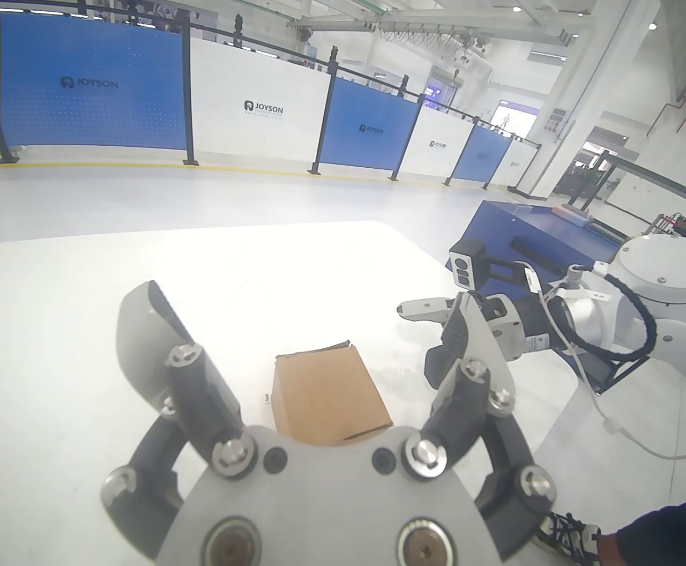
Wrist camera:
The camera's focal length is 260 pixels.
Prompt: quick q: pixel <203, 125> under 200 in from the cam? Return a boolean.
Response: True

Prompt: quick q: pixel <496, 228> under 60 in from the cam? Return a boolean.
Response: True

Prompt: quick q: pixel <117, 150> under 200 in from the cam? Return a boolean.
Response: True

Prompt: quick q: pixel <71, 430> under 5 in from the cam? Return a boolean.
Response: False

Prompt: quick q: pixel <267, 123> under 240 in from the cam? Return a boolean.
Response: True

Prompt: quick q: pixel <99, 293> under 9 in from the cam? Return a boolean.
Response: False

